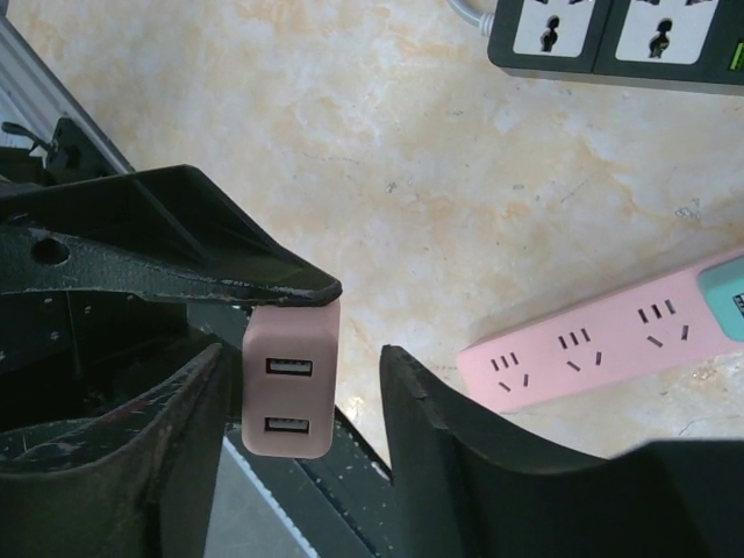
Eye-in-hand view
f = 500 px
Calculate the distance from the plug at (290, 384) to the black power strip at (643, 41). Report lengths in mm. 235 mm.
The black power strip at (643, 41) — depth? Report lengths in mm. 234 mm.
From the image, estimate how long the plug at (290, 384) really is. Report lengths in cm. 4.2 cm.
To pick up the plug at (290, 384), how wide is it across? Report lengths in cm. 2.4 cm.
